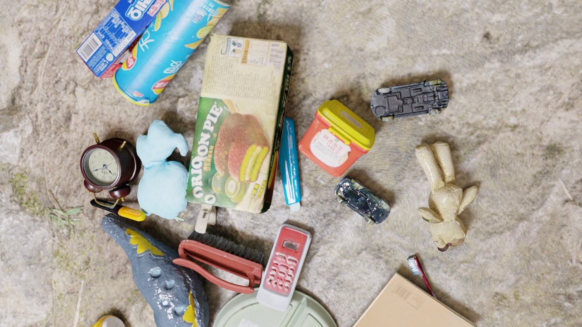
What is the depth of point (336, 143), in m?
0.556
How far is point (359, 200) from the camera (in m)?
0.614
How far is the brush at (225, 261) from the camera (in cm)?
68.0
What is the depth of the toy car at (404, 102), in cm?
58.4
